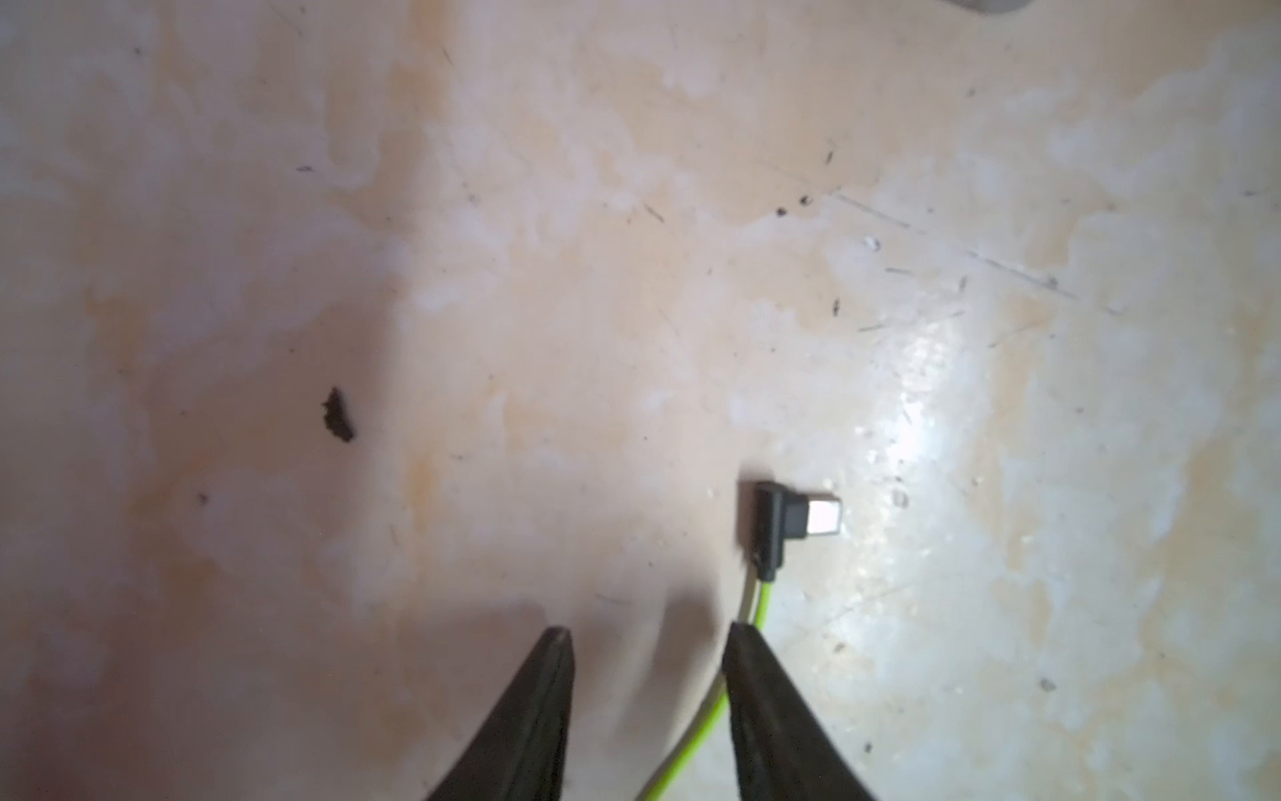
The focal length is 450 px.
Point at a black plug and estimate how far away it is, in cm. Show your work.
Pixel: (794, 515)
Edges: (753, 531), (836, 533)
Size in the image = √((836 − 753)² + (533 − 531)²) = 83 px
Real size ≈ 2.0 cm
Depth = focal length × real size / size in the image = 450 × 2.0 / 83 = 10.8 cm
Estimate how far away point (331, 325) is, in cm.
10.0
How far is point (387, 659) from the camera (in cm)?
10.6
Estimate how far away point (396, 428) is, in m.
0.10
